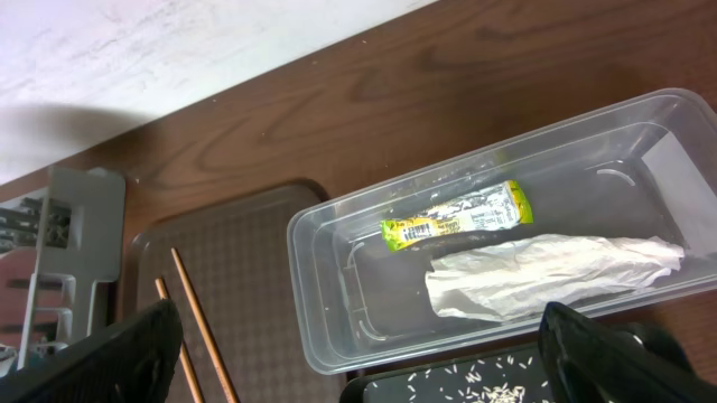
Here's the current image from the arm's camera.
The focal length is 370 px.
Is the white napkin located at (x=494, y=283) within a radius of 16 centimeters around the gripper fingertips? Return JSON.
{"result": false}

